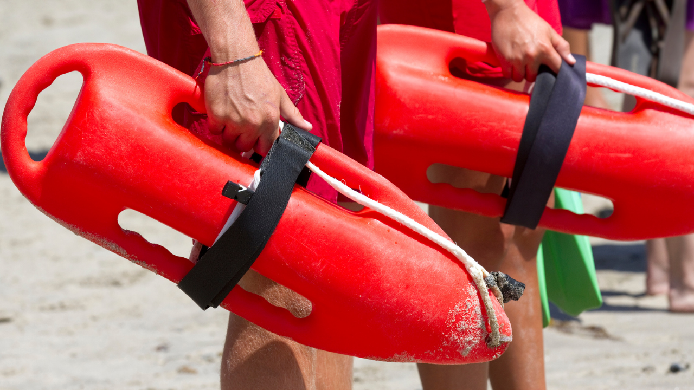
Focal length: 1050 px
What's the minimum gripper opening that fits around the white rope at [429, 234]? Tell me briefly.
My estimate is 0.01 m.
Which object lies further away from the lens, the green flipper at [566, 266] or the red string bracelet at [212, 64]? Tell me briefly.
The green flipper is the more distant one.
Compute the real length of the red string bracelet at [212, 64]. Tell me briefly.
0.07 m end to end.
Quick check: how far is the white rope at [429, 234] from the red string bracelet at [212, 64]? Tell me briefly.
It comes to 0.31 m.
